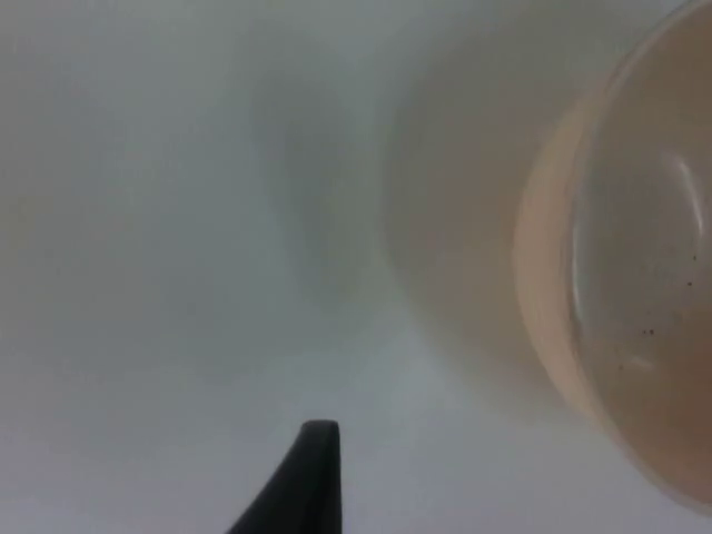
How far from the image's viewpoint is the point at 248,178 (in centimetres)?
20.8

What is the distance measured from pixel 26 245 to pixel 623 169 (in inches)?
7.77

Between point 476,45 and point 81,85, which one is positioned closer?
point 81,85

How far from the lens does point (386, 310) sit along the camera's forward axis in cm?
22.4

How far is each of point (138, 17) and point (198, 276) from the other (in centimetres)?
7.7

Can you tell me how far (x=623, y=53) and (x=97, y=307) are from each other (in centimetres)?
19.9

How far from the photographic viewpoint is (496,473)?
24.1 cm

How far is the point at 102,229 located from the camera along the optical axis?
0.198 metres

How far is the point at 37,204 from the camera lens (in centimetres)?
19.3

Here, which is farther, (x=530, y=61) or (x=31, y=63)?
(x=530, y=61)

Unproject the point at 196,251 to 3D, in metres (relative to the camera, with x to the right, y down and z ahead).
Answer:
(-0.049, -0.008, 0.204)

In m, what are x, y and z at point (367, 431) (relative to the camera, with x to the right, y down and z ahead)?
(0.002, 0.050, 0.226)

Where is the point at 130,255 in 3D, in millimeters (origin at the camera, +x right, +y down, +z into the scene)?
(-67, -7, 201)

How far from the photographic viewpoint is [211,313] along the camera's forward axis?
20.7cm

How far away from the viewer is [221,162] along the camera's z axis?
0.206 meters

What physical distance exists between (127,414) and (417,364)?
9.3cm

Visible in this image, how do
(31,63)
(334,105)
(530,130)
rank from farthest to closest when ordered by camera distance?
(530,130) > (334,105) > (31,63)

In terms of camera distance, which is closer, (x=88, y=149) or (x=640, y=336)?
(x=88, y=149)

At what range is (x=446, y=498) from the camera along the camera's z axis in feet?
0.775

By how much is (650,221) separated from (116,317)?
18.6 centimetres

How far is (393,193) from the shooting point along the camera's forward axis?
8.77 inches

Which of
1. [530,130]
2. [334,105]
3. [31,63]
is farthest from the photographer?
[530,130]

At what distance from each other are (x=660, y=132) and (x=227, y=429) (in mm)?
178
